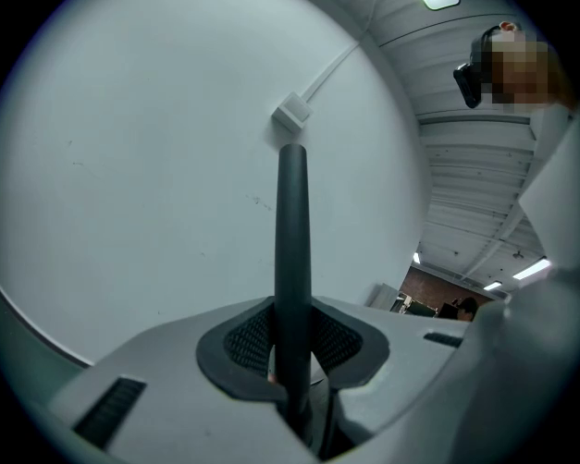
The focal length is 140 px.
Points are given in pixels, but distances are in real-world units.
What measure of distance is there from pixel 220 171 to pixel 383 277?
1259 mm

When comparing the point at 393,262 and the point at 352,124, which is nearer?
the point at 352,124

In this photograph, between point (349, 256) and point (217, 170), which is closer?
point (217, 170)

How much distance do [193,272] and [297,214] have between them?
0.35 metres

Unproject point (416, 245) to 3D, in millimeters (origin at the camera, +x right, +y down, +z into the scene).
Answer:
(1668, 179, 1462)

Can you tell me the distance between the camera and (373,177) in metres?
0.60

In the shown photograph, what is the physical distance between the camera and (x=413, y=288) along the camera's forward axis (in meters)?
5.12

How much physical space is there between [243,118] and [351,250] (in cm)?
65.0

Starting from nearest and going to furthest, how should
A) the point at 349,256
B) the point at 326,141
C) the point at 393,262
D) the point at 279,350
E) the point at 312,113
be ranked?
the point at 279,350 < the point at 312,113 < the point at 326,141 < the point at 349,256 < the point at 393,262

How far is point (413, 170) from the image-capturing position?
0.91 meters

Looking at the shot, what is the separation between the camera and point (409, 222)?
1056 millimetres

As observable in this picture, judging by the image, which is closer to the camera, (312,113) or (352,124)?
(312,113)

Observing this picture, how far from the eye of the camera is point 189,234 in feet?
0.96

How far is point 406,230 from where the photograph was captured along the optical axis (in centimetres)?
105.4

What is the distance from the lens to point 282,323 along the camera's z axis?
90 millimetres

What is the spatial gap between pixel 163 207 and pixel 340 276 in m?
0.71

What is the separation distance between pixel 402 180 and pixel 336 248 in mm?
795

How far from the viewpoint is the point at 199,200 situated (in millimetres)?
288

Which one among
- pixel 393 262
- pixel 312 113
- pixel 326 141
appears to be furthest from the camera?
pixel 393 262

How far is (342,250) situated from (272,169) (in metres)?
0.45

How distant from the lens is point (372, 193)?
0.62 metres

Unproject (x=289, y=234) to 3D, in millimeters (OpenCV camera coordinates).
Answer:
(-1, 2, 101)

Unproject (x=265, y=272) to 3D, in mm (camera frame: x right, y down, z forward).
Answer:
(-75, 125, 422)
